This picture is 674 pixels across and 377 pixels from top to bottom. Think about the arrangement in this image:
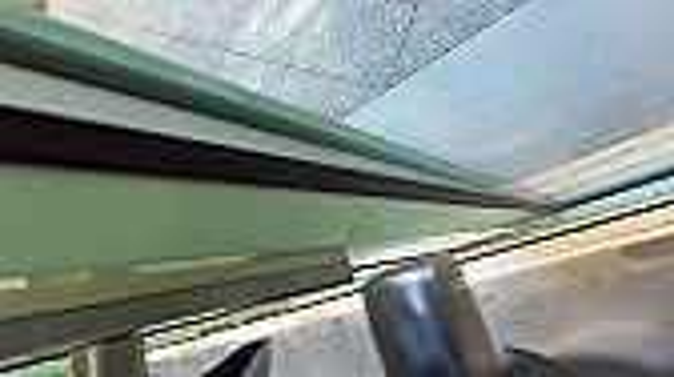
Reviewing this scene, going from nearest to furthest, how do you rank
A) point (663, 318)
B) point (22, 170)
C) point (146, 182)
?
point (22, 170)
point (146, 182)
point (663, 318)

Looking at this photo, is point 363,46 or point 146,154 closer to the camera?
point 146,154

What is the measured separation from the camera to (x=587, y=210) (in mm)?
696

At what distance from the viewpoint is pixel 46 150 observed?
10.3 centimetres

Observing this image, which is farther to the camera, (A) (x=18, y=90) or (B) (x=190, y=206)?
(B) (x=190, y=206)

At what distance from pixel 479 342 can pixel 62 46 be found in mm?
168

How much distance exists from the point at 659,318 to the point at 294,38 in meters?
1.238

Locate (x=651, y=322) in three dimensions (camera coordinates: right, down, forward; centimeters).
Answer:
(70.6, 30.2, 81.0)

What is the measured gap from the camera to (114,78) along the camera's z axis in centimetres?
12.7

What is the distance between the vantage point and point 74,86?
118 mm

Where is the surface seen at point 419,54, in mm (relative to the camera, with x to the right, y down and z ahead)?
(232, -377, 1017)

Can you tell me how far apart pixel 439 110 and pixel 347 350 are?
889mm

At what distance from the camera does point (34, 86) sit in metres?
0.110

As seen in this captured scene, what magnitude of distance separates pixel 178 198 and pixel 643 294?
105.0 cm

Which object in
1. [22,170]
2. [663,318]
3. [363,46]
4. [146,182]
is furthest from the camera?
[363,46]

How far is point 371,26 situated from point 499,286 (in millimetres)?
833

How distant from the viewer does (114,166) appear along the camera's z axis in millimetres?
114

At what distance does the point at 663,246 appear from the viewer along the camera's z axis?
2.657 ft

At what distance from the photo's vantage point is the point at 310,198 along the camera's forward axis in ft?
0.511

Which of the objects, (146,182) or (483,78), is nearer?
(146,182)

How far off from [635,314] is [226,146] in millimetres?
1045

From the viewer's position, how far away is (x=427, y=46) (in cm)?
100.5

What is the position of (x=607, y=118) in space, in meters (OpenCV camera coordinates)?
(0.606, -0.157, 0.808)
